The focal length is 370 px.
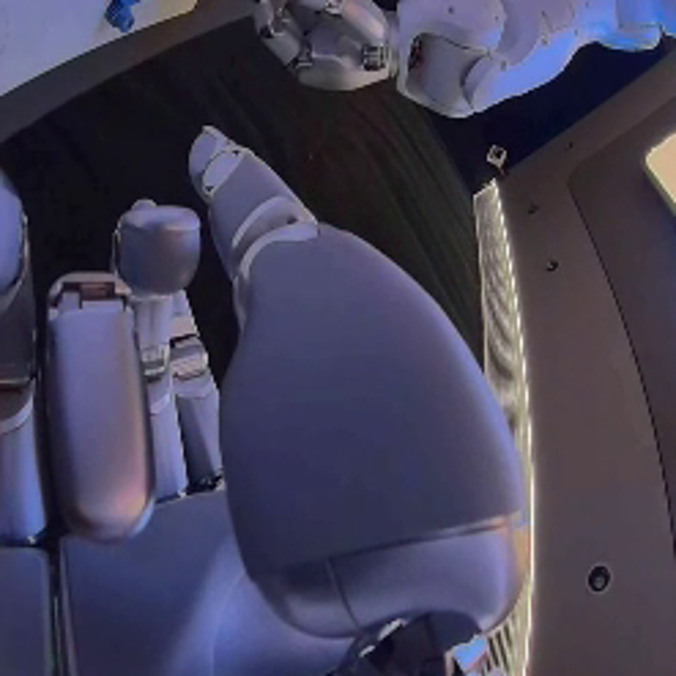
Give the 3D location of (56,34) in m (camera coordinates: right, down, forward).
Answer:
(-0.202, -0.179, 0.176)

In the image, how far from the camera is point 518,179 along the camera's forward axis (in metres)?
2.989

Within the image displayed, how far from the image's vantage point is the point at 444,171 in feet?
8.549

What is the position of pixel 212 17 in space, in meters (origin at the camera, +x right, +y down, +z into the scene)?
(-0.175, -0.389, 0.444)

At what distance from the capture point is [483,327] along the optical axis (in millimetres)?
2500

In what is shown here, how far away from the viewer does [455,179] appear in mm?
2837

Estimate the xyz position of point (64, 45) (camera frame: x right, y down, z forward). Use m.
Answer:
(-0.209, -0.185, 0.194)

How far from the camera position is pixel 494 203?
3.023 m

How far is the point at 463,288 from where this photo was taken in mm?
2306

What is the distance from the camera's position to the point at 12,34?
0.440ft

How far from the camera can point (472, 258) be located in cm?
265.2

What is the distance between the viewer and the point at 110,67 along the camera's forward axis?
30.1cm
